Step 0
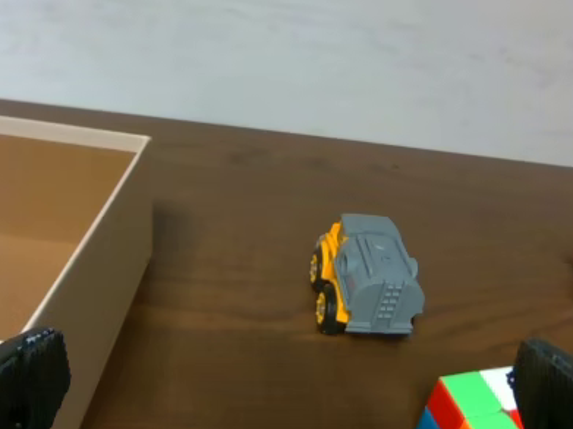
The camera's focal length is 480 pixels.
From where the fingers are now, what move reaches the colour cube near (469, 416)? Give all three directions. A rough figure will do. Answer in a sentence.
From the current fingertip position, the colour cube near (469, 416) is reached by moving 9 cm to the right, 12 cm down and 10 cm forward.
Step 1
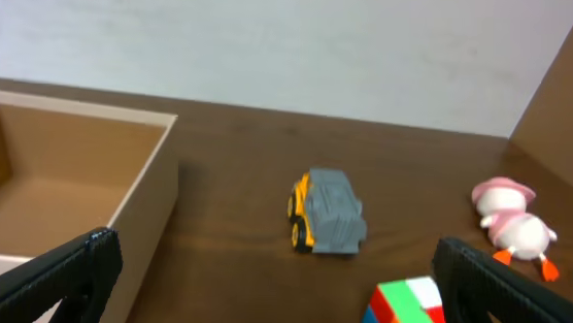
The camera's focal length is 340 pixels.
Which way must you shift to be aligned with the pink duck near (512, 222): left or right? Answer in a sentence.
Measured against the claw, the pink duck near (512, 222) lies right.
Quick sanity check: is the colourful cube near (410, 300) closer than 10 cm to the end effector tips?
No
